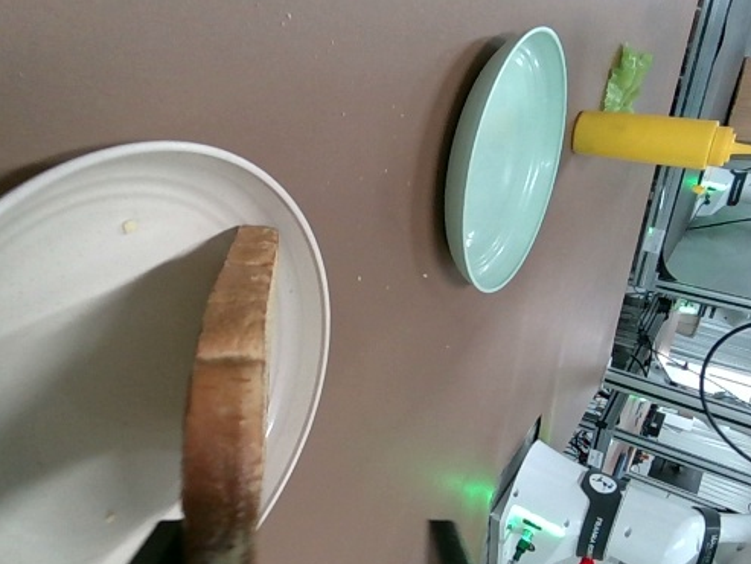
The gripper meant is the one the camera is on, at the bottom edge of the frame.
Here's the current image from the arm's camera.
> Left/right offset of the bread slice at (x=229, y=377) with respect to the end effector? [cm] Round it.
left 2 centimeters
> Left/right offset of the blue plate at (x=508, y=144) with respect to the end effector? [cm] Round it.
right 15 centimeters
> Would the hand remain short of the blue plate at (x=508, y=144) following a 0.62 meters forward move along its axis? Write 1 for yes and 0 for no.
0
